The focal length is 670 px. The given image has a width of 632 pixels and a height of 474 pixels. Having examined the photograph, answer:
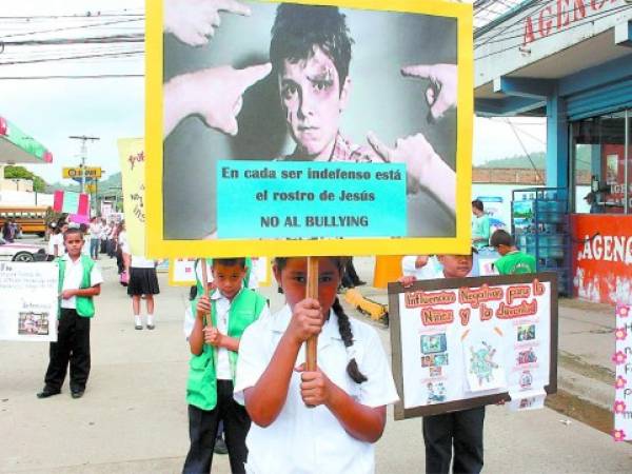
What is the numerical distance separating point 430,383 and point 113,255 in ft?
82.7

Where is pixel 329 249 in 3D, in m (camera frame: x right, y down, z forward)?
(0.04, 0.04, 2.03)

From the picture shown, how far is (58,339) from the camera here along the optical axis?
21.1 ft

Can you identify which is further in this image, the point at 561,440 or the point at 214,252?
the point at 561,440

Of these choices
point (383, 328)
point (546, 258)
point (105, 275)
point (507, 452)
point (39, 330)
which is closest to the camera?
point (507, 452)

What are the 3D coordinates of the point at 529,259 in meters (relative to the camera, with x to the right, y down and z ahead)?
(1.78, 0.19, 5.60)

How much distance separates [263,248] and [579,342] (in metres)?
7.29

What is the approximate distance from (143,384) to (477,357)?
4174mm

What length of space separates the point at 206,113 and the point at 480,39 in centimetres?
1212

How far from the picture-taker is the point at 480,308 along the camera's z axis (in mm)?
3639

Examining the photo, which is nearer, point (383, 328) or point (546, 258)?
point (383, 328)

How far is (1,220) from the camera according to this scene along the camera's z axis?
47.2 meters

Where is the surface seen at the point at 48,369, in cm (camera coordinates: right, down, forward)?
(-259, 128, 651)

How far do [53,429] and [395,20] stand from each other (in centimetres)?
460

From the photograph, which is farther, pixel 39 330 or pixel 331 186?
pixel 39 330

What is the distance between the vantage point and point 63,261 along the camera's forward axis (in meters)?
6.57

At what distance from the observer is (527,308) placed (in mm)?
3762

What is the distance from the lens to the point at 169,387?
668 centimetres

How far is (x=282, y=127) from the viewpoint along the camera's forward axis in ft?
6.63

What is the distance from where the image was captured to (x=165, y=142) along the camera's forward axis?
6.37 ft

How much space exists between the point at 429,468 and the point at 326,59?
2463 millimetres

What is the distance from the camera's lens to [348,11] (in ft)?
6.73

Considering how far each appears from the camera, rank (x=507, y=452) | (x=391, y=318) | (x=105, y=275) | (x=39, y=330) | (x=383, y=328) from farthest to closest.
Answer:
(x=105, y=275), (x=383, y=328), (x=39, y=330), (x=507, y=452), (x=391, y=318)
